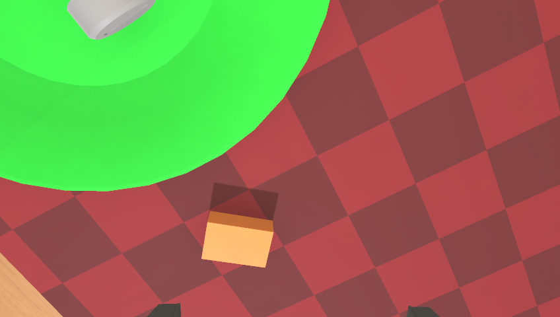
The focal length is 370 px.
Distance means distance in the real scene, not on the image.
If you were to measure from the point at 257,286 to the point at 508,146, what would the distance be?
195 mm

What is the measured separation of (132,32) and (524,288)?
32.6 centimetres

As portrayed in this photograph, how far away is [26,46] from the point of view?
0.653 feet

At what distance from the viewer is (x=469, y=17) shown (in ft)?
0.691

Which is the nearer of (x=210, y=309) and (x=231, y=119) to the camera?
(x=231, y=119)

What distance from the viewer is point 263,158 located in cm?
23.4

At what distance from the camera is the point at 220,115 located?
0.670ft

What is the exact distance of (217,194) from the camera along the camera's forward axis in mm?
241

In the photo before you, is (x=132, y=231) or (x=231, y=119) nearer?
(x=231, y=119)

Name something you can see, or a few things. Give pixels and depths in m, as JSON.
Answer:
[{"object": "block", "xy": [238, 239], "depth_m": 0.237}]

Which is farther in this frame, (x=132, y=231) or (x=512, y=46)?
(x=132, y=231)

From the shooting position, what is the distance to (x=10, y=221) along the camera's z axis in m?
0.240

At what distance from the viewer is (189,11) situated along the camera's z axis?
0.197 meters

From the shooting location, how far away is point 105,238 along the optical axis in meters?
0.248

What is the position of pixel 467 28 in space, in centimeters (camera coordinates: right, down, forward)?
(10.7, -7.5, 21.3)

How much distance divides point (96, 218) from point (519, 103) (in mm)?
278

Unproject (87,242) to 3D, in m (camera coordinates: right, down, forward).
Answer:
(-0.128, 0.056, 0.248)

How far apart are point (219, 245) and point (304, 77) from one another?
0.118 m
